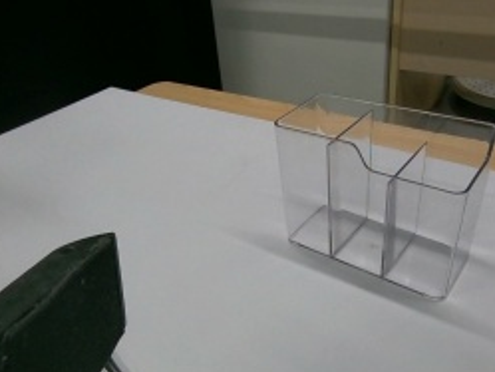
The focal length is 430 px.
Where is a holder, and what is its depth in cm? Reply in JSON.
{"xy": [362, 215], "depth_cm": 27.8}
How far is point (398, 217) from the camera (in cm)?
26.0
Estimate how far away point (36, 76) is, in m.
1.182
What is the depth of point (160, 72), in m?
1.545
